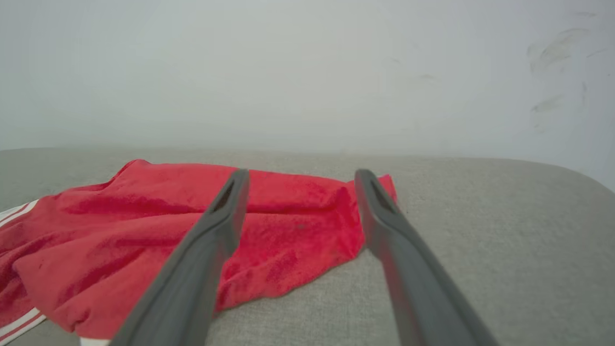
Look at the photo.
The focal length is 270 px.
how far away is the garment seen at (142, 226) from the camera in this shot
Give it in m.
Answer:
around 0.230 m
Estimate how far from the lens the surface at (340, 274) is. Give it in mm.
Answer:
around 231 mm
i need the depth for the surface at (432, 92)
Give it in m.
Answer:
around 0.479 m
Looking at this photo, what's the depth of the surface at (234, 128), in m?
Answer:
around 0.562 m
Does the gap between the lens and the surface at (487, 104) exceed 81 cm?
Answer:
no
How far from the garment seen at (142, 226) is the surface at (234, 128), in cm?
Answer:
around 36.2 cm
